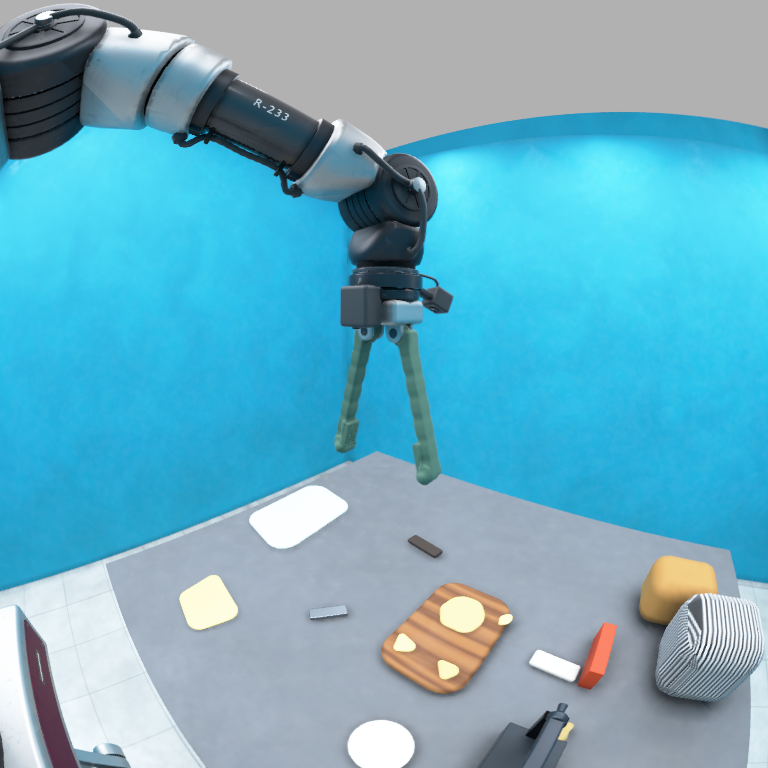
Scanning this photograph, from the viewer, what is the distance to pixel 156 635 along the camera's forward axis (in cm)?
44.1

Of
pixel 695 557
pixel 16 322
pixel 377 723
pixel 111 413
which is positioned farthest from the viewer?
pixel 111 413

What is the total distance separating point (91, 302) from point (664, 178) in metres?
2.967

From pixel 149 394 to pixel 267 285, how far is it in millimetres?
1008

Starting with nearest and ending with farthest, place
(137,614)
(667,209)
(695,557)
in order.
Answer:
(137,614)
(695,557)
(667,209)

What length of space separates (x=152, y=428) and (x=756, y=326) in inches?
127.71

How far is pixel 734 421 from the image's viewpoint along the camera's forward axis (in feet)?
3.449

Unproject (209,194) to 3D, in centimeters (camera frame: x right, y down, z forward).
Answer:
(-102.6, -111.5, 159.4)

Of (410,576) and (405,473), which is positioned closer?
(410,576)

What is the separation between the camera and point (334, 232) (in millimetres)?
2392

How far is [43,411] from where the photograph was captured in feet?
3.529

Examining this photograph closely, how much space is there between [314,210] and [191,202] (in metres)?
0.932

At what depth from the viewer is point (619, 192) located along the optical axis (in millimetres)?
1258

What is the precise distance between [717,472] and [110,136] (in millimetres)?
3673

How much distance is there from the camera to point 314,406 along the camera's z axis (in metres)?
2.541

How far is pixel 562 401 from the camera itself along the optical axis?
170.1cm

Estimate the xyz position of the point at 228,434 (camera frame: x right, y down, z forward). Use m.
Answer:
(-0.995, 0.323, 1.999)

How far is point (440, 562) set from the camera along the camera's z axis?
0.753 metres

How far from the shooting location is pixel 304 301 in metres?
2.307

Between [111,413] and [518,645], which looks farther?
[111,413]

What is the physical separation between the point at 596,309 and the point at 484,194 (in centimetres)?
93.6

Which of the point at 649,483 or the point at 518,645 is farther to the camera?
the point at 649,483

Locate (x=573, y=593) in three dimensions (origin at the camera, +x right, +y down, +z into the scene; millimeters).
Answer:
(438, 484, 593)
